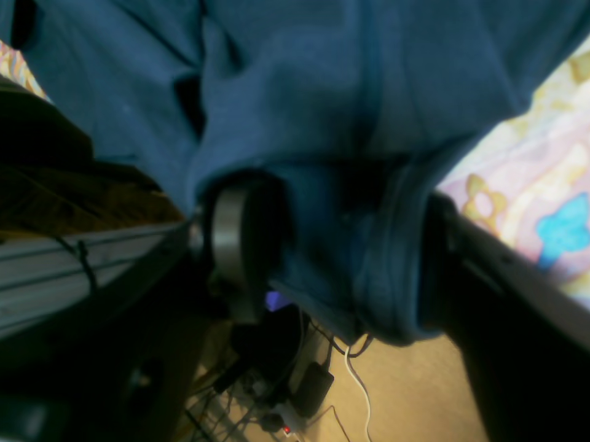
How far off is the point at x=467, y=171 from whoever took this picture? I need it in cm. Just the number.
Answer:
10.1
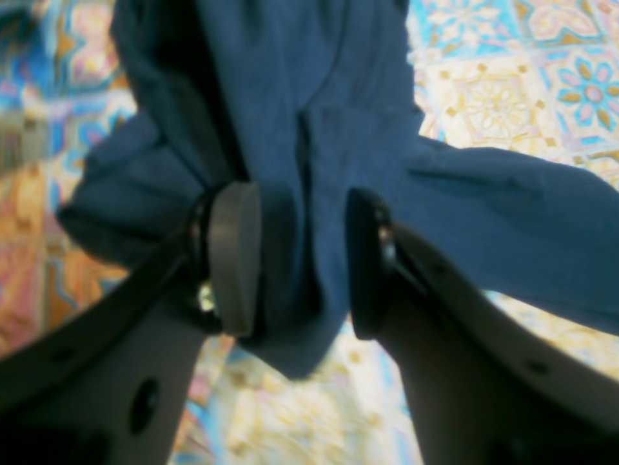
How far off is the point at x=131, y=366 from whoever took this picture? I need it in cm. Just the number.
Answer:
6.3
